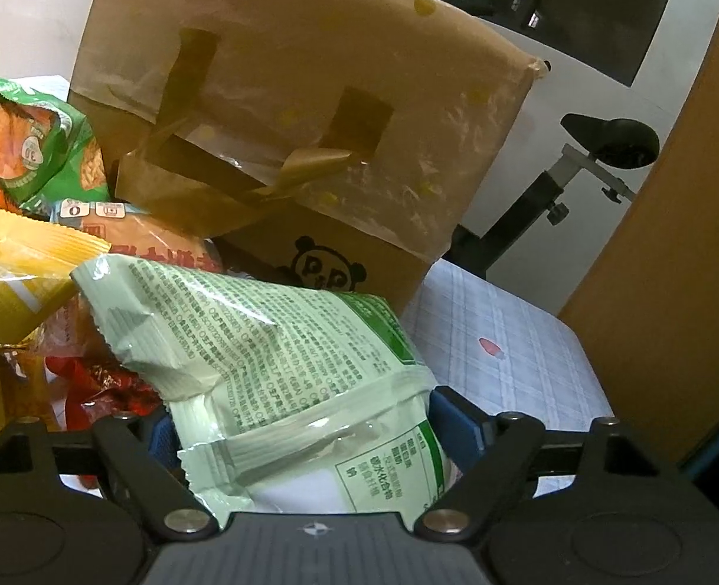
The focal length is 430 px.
Prompt: Give me the depth of the point at (629, 262). [inches]
Response: 21.5 inches

Prompt: is the point at (503, 477) further away than 3.9 inches from cam
True or false?
Response: false

Prompt: Can you see whether the point at (350, 109) or the point at (138, 477) is farther from the camera?
Response: the point at (350, 109)

Prompt: I want to know how far the point at (394, 212) is from the camera. [inches]
Response: 9.5 inches

